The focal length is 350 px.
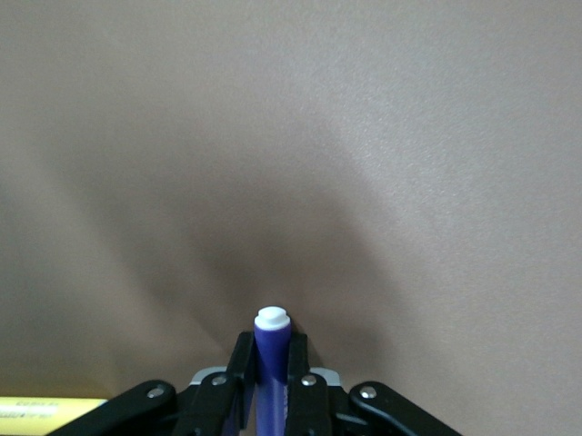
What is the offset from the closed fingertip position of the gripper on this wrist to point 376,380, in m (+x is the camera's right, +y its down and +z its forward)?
(0.046, 0.007, -0.011)

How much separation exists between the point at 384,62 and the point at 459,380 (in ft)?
0.45

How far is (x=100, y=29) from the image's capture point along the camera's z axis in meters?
0.15

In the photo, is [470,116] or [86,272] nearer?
[470,116]

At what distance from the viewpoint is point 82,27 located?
5.78 inches

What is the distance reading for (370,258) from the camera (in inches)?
5.78

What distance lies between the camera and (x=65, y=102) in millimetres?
152

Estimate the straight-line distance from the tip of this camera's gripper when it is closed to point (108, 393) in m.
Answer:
0.08

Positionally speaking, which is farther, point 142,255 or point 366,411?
point 142,255

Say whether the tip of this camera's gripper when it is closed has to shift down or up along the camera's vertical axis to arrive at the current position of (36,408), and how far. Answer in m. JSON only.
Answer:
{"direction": "down", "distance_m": 0.024}

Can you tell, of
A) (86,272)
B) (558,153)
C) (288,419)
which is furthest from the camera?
(86,272)

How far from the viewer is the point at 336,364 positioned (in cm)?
15.4

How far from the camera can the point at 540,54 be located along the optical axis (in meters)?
0.13

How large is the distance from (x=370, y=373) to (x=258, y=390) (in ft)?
0.16

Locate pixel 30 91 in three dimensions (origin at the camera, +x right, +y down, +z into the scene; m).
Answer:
(-0.115, -0.057, 0.153)

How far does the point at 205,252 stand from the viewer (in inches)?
6.04

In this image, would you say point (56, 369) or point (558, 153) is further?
point (56, 369)

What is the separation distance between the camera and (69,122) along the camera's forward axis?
0.15 m

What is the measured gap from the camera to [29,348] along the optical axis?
168 mm

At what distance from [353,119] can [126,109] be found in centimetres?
9.6

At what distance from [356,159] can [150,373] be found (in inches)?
5.30

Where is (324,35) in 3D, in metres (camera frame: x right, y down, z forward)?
(0.012, -0.073, 0.138)

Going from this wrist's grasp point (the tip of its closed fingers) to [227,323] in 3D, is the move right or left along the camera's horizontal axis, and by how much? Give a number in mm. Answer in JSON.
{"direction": "left", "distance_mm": 19}

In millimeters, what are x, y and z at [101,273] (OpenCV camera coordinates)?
(-88, 24, 160)

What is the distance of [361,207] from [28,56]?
15.6cm

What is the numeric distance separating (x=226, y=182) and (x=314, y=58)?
6.1 centimetres

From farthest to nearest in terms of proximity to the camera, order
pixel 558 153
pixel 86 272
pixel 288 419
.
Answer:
pixel 86 272 → pixel 558 153 → pixel 288 419
